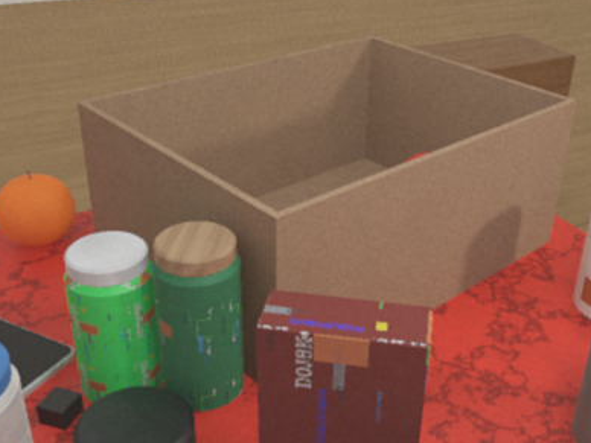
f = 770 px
> Distance from camera: which is greater, the spot at [402, 440] or the block near [60, 408]?
a. the block near [60, 408] b. the spot at [402, 440]
a
> Which is closer to where the photo was taken from, the jar near [200, 312] or the spot at [313, 323]?
a. the spot at [313, 323] b. the jar near [200, 312]
a
> distance the block near [60, 408] and the spot at [143, 258]
a. 0.046 m b. 0.079 m c. 0.134 m d. 0.227 m
c
> Please estimate how far the can near [134, 442] lies from the jar near [200, 312].
a. 0.170 m b. 0.099 m c. 0.291 m d. 0.499 m
b
